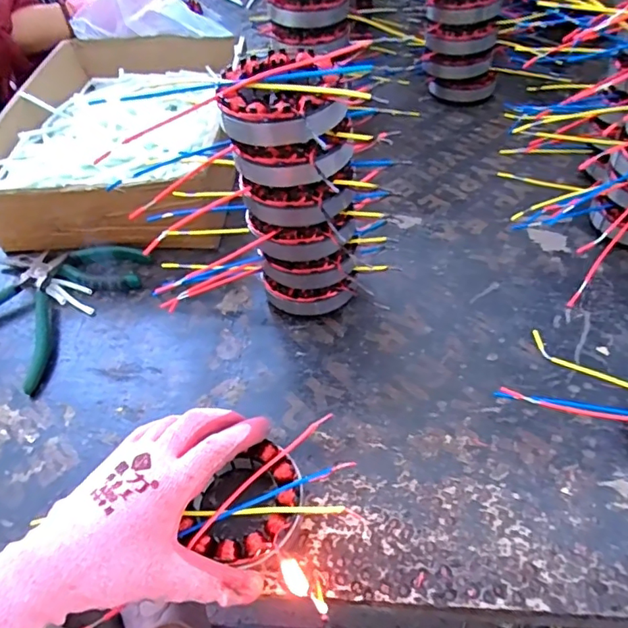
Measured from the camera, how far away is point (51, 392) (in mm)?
436

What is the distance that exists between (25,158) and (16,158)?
0.037 ft

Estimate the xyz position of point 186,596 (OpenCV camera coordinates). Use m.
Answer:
(-0.072, 0.159, 0.294)

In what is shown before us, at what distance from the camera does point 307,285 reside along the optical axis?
0.440 m

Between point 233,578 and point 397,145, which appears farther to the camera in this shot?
point 397,145

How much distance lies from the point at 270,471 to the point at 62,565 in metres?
0.129

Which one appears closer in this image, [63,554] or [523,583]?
[63,554]

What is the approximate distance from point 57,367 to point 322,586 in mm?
289

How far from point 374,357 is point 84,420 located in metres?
0.239

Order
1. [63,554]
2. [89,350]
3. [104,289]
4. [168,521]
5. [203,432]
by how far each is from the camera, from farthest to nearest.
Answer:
[104,289] > [89,350] > [203,432] > [168,521] > [63,554]

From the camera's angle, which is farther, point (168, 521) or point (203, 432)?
point (203, 432)

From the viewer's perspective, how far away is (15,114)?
0.570m

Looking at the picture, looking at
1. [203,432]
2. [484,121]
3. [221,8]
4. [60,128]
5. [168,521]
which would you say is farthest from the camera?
[221,8]

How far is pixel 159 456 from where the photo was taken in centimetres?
31.3

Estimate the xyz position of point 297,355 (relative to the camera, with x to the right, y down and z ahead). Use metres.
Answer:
(-0.014, 0.035, 0.445)

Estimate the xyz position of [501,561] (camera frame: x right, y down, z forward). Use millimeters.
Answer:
(118, 155, 326)

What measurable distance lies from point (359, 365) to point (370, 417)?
1.95 inches

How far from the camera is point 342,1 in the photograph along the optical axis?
544mm

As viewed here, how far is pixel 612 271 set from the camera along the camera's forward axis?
18.93 inches

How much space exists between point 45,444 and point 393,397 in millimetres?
272

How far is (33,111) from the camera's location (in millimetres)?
596

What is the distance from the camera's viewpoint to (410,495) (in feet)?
1.179

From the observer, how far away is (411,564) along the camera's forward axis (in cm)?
33.0
